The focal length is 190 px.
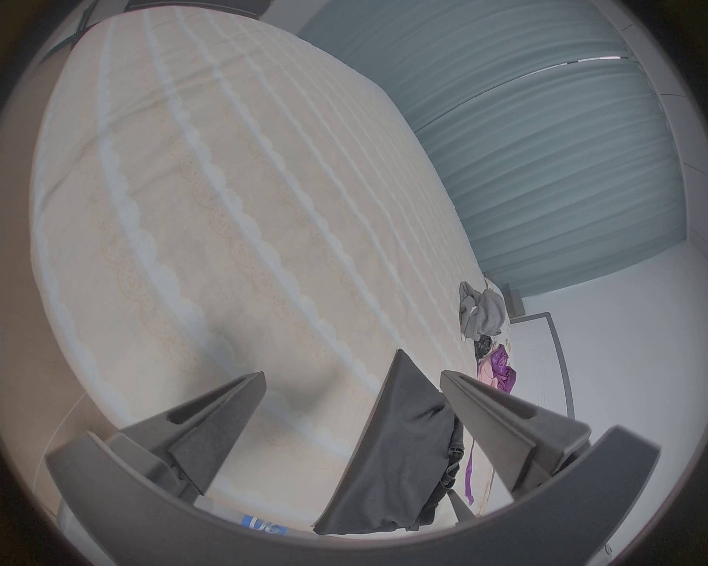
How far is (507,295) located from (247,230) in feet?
6.551

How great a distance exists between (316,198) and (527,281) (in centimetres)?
196.9

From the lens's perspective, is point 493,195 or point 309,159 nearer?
point 309,159

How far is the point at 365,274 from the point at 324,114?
0.303 meters

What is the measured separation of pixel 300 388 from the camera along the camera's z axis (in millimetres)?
142

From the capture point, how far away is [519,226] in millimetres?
1168

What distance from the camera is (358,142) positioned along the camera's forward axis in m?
0.334

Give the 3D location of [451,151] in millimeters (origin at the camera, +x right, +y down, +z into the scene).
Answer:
(732, -977, 1148)

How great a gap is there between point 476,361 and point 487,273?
129.0 centimetres

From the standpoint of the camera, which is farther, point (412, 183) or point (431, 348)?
point (412, 183)

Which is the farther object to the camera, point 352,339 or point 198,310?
point 352,339

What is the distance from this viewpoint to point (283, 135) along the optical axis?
194mm

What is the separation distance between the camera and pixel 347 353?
0.615 feet

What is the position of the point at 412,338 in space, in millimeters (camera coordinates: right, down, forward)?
(91, 87, 284)

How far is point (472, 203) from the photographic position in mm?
1279

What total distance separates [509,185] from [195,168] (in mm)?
1705

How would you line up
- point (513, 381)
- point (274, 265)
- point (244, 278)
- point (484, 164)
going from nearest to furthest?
point (244, 278) < point (274, 265) < point (513, 381) < point (484, 164)

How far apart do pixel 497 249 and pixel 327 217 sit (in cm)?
169.3

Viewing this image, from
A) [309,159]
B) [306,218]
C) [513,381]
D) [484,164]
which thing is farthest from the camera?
[484,164]

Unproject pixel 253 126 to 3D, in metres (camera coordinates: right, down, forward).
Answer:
(-0.113, -0.179, 0.164)

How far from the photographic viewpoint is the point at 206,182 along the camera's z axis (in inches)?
4.77

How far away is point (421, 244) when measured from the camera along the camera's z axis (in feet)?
1.352

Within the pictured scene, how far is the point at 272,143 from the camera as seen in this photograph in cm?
17.9
